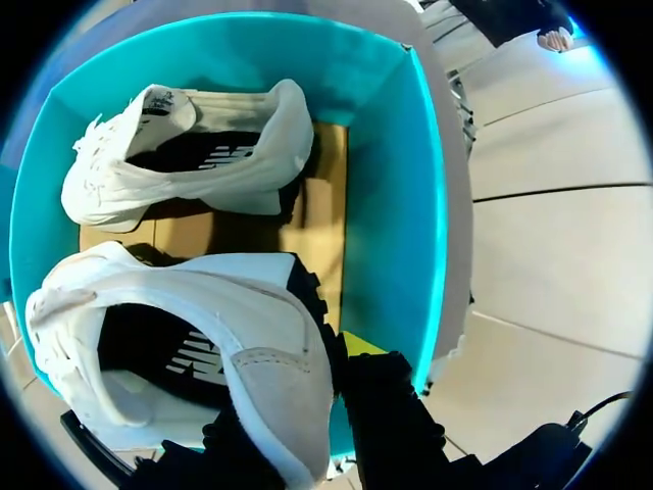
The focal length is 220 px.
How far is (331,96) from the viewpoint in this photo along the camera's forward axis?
0.17m

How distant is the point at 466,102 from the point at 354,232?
202.9 centimetres

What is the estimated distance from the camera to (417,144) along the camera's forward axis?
0.12 metres

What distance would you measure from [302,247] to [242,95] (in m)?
0.15

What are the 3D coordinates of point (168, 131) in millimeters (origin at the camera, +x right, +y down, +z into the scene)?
(-127, -96, 121)

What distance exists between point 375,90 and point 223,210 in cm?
18.8

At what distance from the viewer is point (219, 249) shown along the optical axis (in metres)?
0.20

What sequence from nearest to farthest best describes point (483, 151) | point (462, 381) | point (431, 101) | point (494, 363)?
point (431, 101) < point (494, 363) < point (462, 381) < point (483, 151)

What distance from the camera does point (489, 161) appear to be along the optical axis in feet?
3.22

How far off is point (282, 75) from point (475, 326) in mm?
1583

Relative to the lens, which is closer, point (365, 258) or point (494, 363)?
point (365, 258)

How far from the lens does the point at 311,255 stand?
22.5 cm

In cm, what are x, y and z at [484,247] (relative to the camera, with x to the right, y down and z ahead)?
(92.9, -1.4, 101.1)

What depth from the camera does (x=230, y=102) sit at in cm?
12.0

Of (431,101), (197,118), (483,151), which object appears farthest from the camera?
(483,151)

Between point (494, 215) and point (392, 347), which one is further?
point (494, 215)

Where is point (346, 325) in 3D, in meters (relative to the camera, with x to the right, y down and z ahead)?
(0.023, 0.079, 0.218)

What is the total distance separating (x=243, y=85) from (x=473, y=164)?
5.041 feet

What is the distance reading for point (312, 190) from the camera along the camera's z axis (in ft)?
0.73

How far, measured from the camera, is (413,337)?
0.12m

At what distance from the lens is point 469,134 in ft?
4.03

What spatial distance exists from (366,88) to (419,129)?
0.287ft

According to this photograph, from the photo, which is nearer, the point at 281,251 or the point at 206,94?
the point at 206,94
